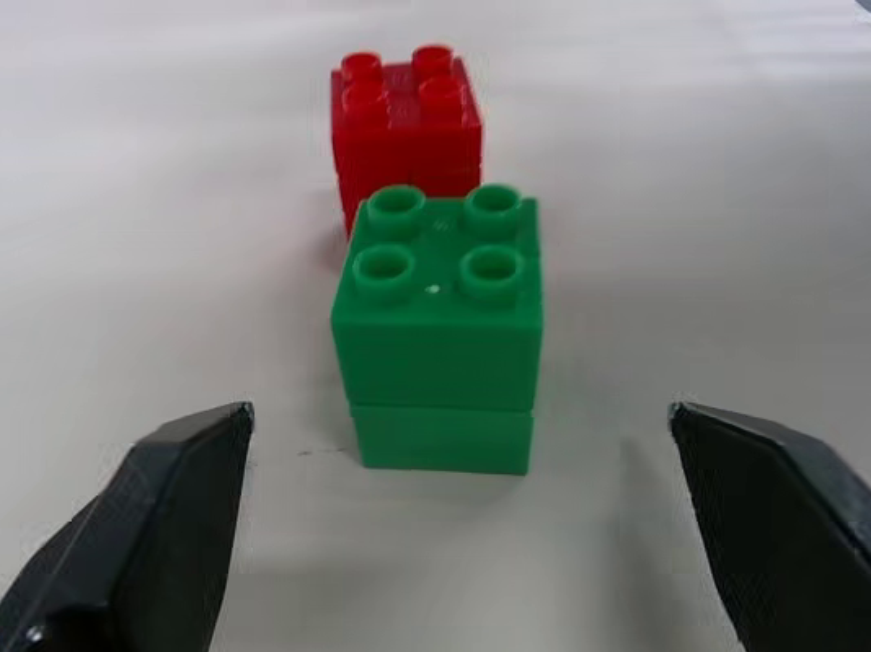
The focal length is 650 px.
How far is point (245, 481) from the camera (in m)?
0.11
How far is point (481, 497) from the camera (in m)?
0.11
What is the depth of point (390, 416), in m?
0.10
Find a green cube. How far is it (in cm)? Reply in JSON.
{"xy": [437, 300], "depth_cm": 9.2}
